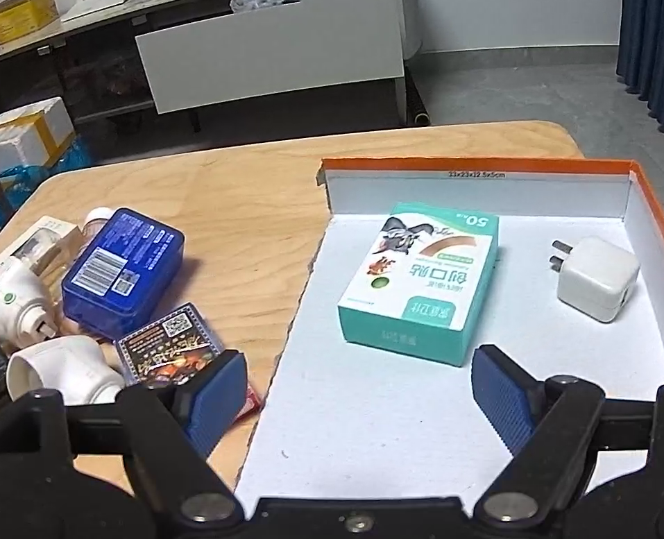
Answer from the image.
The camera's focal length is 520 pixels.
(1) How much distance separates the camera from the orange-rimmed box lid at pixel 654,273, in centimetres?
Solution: around 27.1cm
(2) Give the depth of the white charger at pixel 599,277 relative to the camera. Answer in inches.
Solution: around 10.3in
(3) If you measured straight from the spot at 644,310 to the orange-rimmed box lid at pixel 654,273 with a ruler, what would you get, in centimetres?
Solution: around 2.3cm
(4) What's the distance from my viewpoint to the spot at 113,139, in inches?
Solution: around 60.0in
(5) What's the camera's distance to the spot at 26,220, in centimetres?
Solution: around 48.7cm
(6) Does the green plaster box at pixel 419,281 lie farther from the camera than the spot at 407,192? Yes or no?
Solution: no
